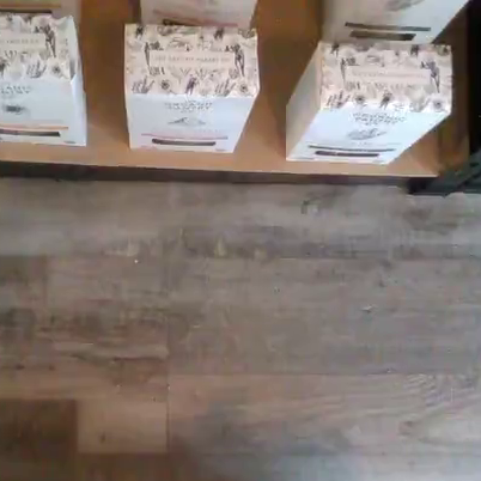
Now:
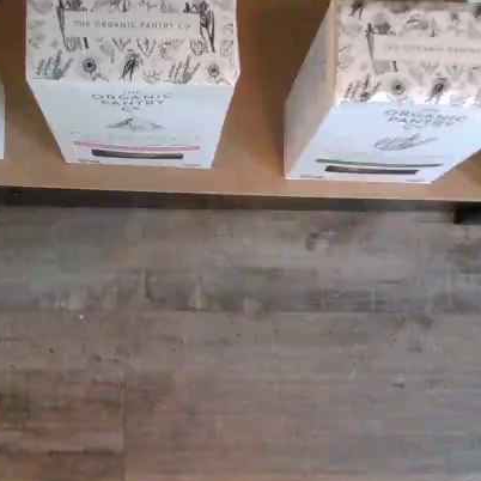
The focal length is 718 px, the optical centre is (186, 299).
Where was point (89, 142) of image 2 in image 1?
[152, 134]
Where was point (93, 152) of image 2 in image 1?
[153, 141]
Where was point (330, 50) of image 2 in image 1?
[318, 75]
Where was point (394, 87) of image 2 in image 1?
[357, 99]
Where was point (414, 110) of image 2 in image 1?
[371, 113]
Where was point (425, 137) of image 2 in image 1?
[380, 130]
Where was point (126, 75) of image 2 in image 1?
[188, 91]
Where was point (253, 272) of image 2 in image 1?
[261, 229]
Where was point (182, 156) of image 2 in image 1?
[214, 143]
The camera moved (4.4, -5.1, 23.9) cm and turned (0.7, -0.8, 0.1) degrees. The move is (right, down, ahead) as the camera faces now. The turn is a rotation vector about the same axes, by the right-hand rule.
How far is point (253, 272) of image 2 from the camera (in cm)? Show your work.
In image 1: (261, 229)
Lens distortion: small
Corrected for the turn = (261, 229) rotated by (-0.7, 0.8, -0.1) degrees = (271, 238)
Shift in y = 238 − 272 = -34 px
Pixels from centre = 238 − 299 = -61 px
Depth = (focal length × move down − pixels from centre × move ahead) / shift = (718 × (-5.1) − (-61) × 23.9) / (-34) = (-3661.8 − (-1457.9)) / (-34) = -2203.9 / (-34) = 64.8 cm
